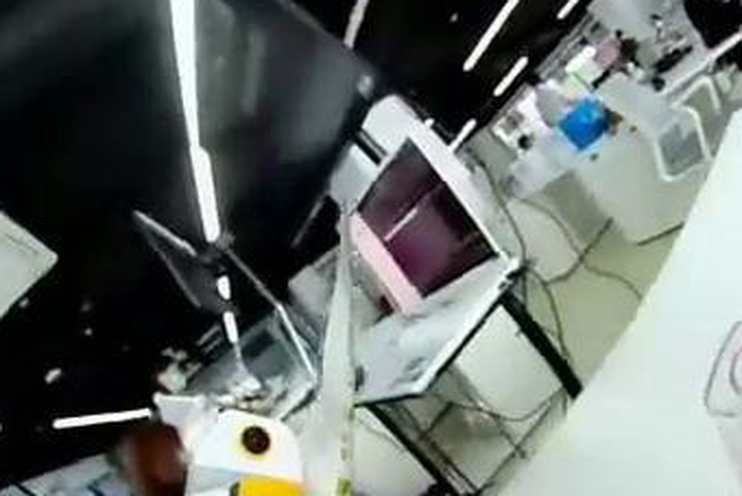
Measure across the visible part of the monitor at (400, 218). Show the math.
Physical size ≈ 21.2 cm
Edges: (373, 183), (451, 283)
Size in pixels = √((451 − 373)² + (283 − 183)²) = 127 px
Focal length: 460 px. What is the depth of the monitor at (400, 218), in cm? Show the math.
Depth = focal length × physical size ÷ size in pixels = 460 × 21.2 ÷ 127 = 76.8 cm
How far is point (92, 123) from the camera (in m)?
2.145
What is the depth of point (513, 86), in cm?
419.6
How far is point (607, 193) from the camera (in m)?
2.398
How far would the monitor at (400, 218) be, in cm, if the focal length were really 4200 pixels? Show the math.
Depth = focal length × physical size ÷ size in pixels = 4200 × 21.2 ÷ 127 = 701.1 cm
